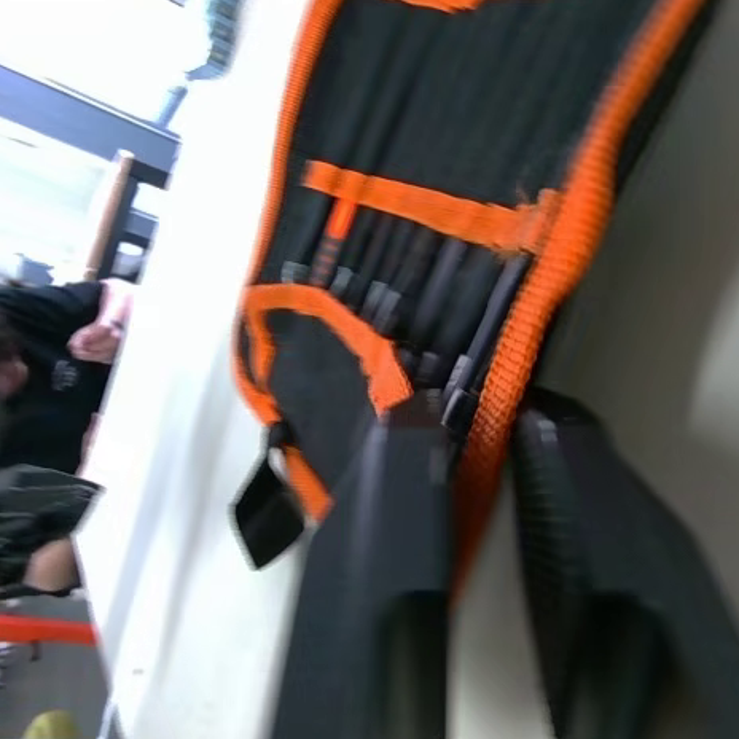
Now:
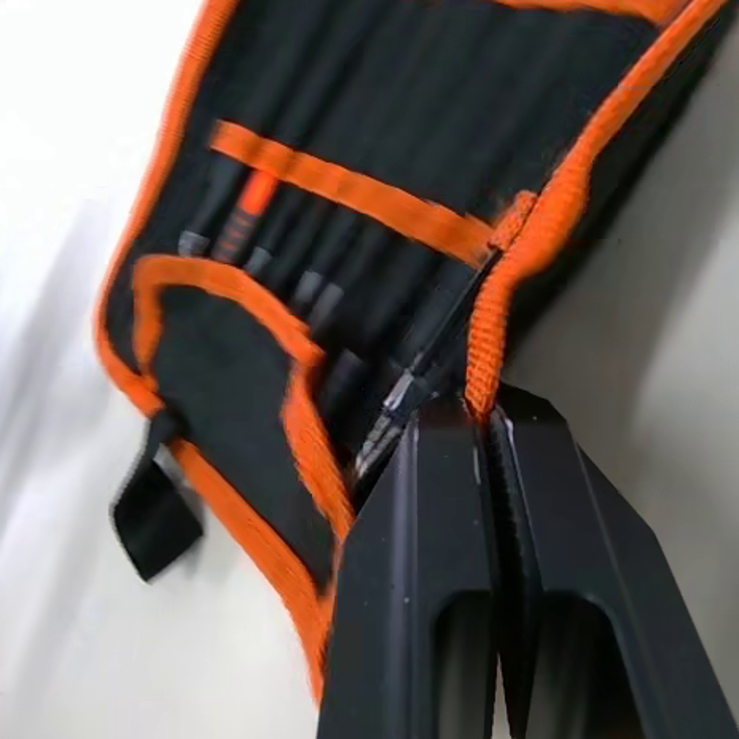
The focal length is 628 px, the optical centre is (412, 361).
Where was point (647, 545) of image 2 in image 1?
on the gripper
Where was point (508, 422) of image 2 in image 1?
on the gripper
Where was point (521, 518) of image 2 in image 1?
on the gripper
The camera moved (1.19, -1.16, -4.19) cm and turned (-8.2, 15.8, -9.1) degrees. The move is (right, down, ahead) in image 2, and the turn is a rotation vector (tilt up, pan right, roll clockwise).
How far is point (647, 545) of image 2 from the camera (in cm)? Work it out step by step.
Same point in image 1: it moves with the camera, so can't triangulate
Depth ≈ 6.2 cm
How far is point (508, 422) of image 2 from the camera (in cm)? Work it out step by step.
Same point in image 1: it moves with the camera, so can't triangulate
Depth ≈ 8.0 cm
